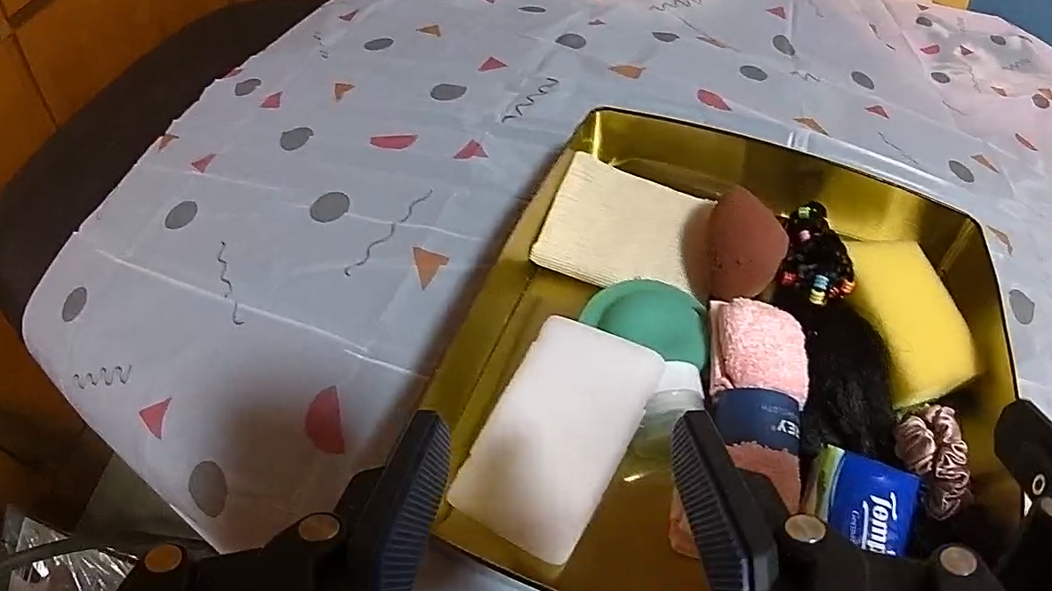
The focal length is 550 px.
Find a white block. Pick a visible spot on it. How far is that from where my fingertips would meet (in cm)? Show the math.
Where the fingertips would meet: at (558, 420), depth ≈ 13.1 cm
White block: at (564, 439), depth ≈ 21.8 cm
Ahead = object depth - fingertip depth = 21.8 - 13.1 = 8.7 cm
Right of the fingertips ≈ 0.2 cm
Down from the fingertips ≈ 3.2 cm
Distance = √(ahead² + right² + down²) = √(8.7² + 0.2² + 3.2²) = 9.3 cm
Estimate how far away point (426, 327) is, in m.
0.297
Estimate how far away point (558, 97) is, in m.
0.434
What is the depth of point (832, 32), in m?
0.564
